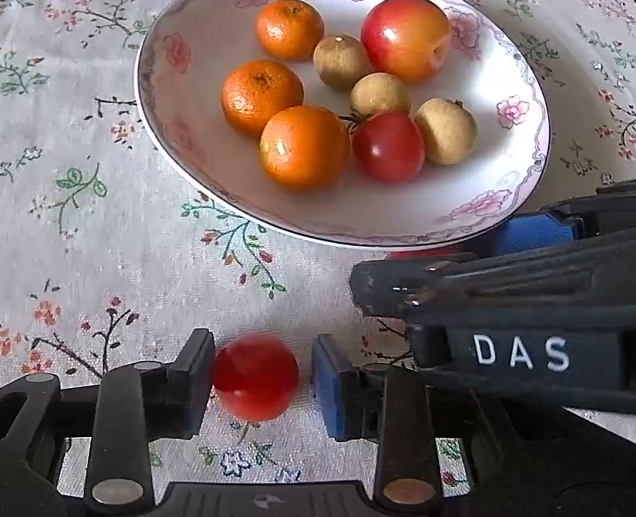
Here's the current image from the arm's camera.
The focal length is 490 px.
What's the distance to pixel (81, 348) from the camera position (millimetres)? 153
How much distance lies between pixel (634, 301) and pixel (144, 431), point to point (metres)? 0.077
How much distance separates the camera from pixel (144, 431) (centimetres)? 7.5
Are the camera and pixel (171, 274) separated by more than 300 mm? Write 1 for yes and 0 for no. 0
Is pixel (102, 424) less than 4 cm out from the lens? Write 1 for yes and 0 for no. 0
